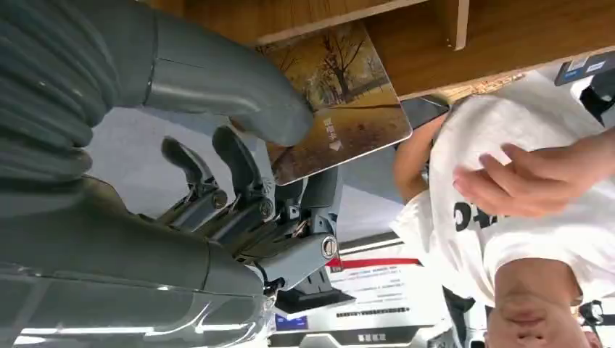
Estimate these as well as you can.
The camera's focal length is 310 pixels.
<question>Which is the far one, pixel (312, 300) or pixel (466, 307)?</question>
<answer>pixel (466, 307)</answer>
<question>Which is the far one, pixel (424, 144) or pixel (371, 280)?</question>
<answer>pixel (371, 280)</answer>
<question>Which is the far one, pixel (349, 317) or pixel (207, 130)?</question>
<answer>pixel (349, 317)</answer>
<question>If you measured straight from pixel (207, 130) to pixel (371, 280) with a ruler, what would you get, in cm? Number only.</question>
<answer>561</answer>
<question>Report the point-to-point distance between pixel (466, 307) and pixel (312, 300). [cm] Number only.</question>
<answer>79</answer>
